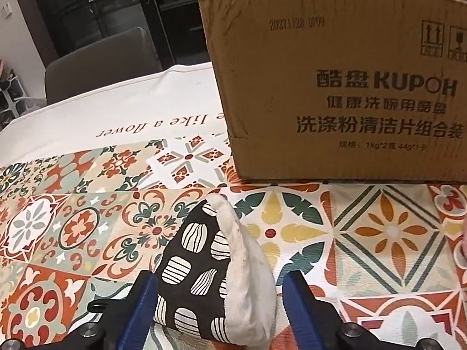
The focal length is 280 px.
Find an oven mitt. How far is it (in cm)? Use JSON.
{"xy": [213, 272], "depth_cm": 13.8}
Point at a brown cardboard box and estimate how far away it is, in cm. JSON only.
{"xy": [337, 80], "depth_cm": 15.2}
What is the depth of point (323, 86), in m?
0.157
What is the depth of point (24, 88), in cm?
154.1
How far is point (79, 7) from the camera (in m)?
1.209
